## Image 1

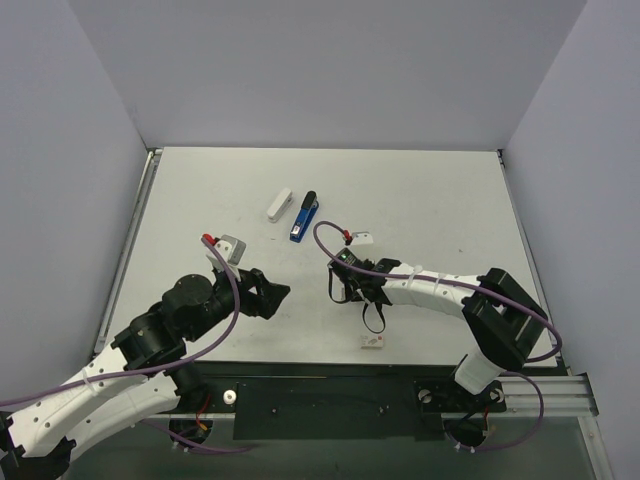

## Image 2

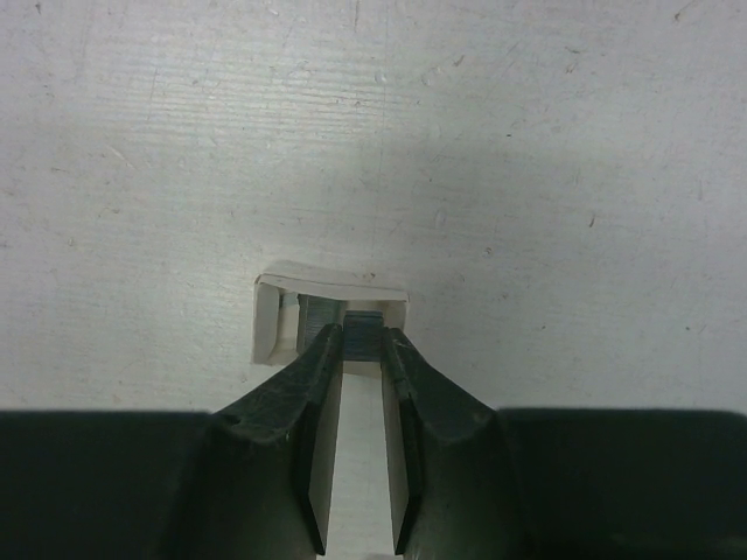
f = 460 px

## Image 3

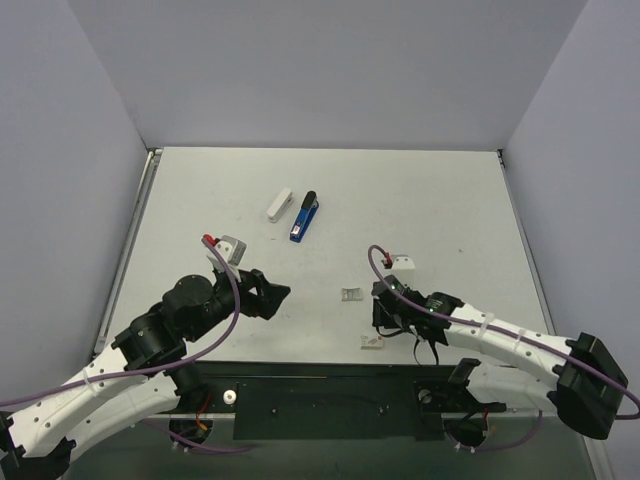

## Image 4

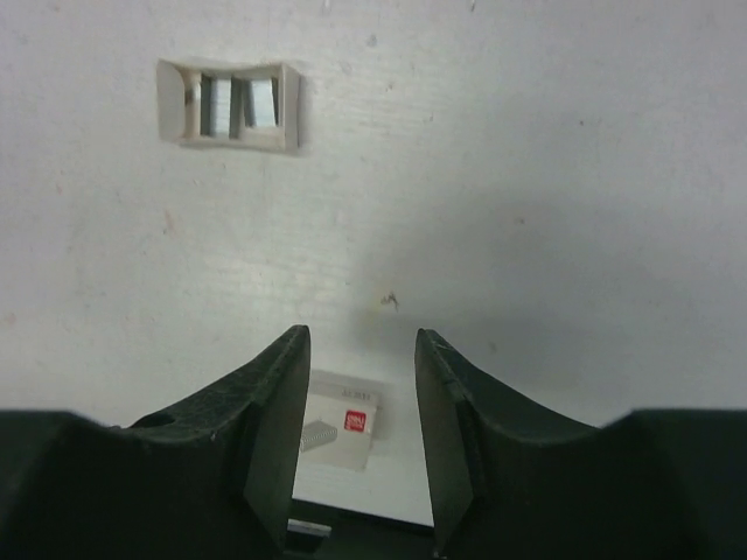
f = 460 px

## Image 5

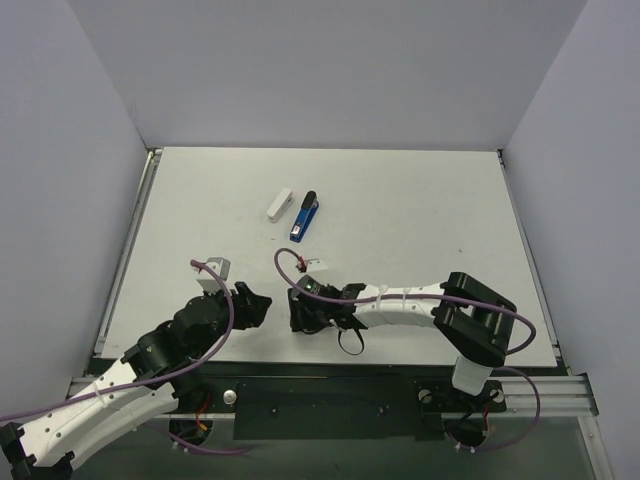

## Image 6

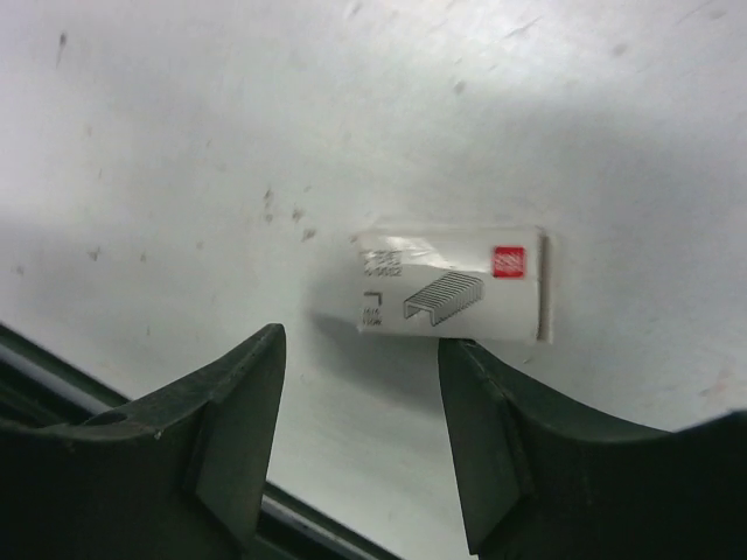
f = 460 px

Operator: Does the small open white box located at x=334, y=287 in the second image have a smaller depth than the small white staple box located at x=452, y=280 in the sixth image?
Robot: no
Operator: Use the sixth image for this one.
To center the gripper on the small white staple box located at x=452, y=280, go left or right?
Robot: right
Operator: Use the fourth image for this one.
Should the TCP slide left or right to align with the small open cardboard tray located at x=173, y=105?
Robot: left
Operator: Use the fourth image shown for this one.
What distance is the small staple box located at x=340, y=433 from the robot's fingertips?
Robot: 0.062 metres
